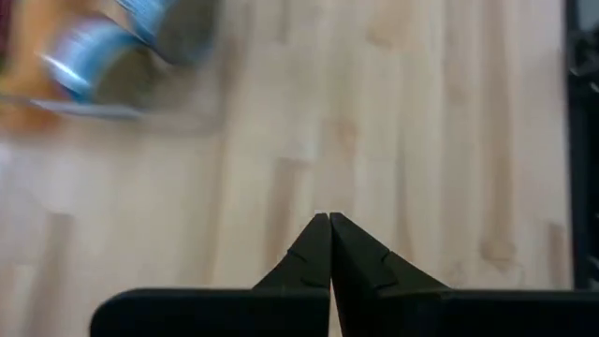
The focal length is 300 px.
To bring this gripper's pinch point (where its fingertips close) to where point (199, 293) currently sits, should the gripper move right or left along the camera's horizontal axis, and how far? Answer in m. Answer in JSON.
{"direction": "left", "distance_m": 0.022}

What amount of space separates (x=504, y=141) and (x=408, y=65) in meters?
0.134

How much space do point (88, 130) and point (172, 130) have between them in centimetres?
8.9

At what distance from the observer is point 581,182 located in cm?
32.5

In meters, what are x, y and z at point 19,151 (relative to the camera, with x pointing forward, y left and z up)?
(0.312, 0.295, 0.021)

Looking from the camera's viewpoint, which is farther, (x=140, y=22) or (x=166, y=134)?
(x=166, y=134)

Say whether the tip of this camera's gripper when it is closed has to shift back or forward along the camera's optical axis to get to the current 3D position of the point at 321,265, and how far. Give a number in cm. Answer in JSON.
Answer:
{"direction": "back", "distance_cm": 4.2}

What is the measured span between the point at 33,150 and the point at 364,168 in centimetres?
34.7

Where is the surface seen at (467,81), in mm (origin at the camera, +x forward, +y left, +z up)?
(337, -185, 100)

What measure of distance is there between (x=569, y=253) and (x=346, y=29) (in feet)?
1.111

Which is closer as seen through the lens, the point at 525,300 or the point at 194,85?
the point at 525,300

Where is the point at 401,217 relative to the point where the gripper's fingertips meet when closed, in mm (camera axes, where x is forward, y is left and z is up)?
(206, -93, -30)

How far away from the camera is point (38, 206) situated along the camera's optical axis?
306 millimetres

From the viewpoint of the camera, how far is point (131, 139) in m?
0.318

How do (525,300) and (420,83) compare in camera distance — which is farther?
(420,83)

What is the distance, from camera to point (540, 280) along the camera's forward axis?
311 millimetres

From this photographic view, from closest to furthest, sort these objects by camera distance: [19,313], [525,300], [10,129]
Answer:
[525,300]
[19,313]
[10,129]

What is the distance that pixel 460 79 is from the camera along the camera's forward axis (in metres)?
0.338

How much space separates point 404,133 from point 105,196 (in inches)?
12.64

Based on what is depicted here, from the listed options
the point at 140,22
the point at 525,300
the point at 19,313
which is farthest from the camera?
the point at 19,313

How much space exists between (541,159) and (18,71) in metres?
0.519

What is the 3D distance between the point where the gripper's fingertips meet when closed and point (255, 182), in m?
0.215

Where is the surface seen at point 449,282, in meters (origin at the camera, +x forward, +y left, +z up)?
(0.308, -0.151, -0.114)

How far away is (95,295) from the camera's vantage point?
29.6 centimetres

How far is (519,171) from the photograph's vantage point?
1.068 ft

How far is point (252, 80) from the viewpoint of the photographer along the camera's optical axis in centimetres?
33.0

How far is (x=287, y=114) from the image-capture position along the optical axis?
326 millimetres
